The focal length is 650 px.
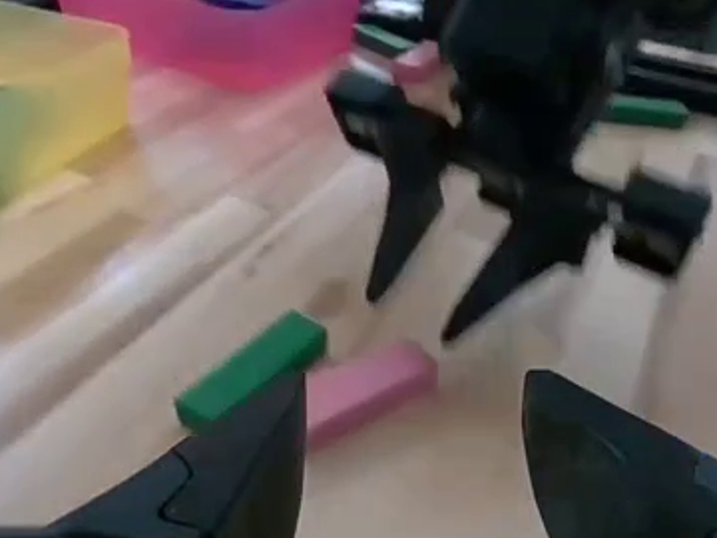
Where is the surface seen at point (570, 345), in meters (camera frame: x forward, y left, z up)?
(0.329, -0.109, -0.040)

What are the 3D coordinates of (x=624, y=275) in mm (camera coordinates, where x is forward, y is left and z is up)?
(379, -157, -4)

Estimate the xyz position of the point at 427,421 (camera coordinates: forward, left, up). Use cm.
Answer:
(28.4, -3.1, -6.8)

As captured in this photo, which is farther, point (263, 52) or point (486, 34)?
point (263, 52)

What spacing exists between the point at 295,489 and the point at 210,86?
514mm

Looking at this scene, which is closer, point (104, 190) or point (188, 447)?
point (188, 447)

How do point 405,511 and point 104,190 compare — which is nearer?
point 405,511

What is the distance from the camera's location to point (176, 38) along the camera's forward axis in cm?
56.3

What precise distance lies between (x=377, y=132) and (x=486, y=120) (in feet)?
0.17

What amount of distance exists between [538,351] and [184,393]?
17.3 cm

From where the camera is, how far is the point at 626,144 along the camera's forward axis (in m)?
0.52

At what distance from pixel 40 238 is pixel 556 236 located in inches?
11.24

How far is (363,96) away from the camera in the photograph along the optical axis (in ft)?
1.00

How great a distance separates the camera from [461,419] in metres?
0.29

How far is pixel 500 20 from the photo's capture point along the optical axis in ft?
0.80

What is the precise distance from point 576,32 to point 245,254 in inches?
8.38

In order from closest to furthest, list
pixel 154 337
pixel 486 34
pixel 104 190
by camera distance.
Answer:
pixel 486 34
pixel 154 337
pixel 104 190

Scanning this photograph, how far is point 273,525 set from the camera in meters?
0.08

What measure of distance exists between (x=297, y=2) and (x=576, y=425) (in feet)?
1.73

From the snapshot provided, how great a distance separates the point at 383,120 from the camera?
302 millimetres

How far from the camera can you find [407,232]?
0.978 feet

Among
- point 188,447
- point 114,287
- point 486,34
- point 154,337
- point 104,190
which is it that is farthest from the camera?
point 104,190

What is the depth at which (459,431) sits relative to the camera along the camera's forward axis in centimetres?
28.1
